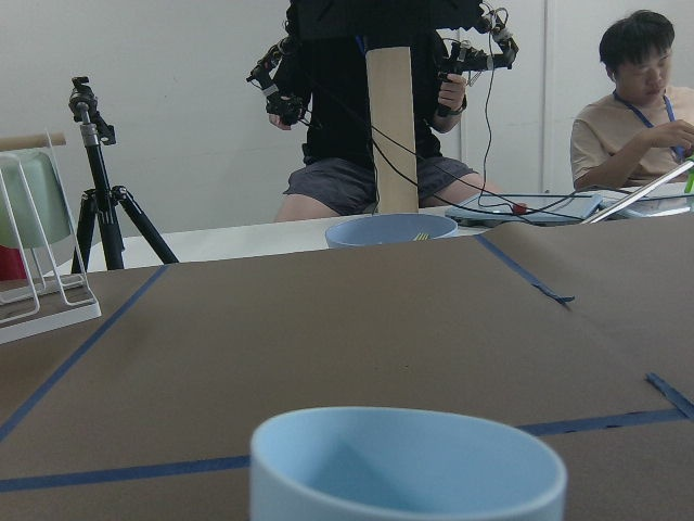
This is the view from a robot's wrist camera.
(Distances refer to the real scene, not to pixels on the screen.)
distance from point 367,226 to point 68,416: 56 centimeters
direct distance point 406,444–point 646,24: 164 centimeters
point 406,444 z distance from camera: 17 centimeters
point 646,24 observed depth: 139 centimeters
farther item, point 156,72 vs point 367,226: Point 156,72
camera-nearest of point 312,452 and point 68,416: Point 312,452
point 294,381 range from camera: 34 centimeters
